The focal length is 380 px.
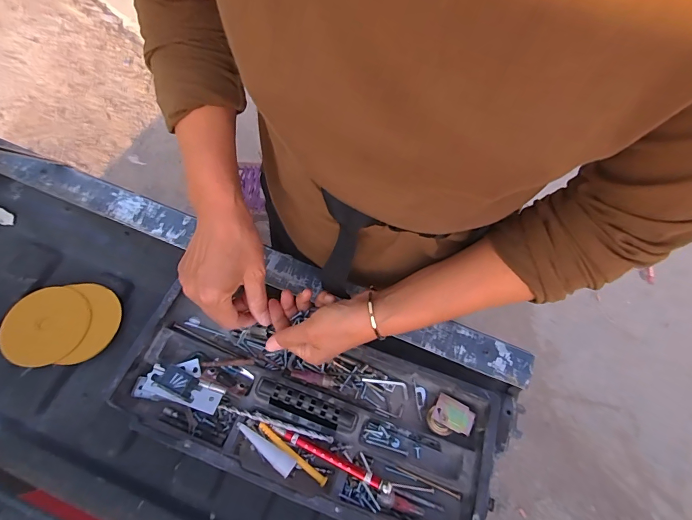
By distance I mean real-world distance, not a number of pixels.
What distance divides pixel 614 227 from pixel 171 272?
518mm

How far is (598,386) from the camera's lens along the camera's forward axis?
50.60 inches

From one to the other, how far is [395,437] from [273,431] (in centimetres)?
14.2

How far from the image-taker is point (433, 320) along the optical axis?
36.1 centimetres

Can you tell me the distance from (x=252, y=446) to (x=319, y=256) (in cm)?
23.2

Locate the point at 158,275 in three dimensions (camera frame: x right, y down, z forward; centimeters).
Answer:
(-26.8, 2.2, 52.9)

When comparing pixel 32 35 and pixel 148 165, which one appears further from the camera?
pixel 32 35

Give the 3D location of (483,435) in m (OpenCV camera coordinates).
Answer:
(0.157, 0.202, 0.427)

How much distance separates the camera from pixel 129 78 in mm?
1693

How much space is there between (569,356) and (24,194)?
1572 mm

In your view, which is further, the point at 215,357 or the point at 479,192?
the point at 215,357

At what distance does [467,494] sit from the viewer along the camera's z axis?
40.4 cm

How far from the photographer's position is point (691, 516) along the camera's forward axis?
1.094 metres

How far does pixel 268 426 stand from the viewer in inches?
16.52

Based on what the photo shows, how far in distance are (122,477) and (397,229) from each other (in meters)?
0.399

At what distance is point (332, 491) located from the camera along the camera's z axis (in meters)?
0.392

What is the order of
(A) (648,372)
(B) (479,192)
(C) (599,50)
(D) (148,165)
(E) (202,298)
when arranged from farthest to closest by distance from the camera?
(D) (148,165) > (A) (648,372) > (E) (202,298) > (B) (479,192) > (C) (599,50)

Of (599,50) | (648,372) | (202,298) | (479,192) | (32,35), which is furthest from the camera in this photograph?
(32,35)

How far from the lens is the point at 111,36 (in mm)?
1812

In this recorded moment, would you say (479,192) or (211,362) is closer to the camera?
(479,192)

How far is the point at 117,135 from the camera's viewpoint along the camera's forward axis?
163.4 cm

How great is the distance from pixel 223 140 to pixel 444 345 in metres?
0.357

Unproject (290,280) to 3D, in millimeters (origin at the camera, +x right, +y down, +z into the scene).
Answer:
(-76, 29, 511)
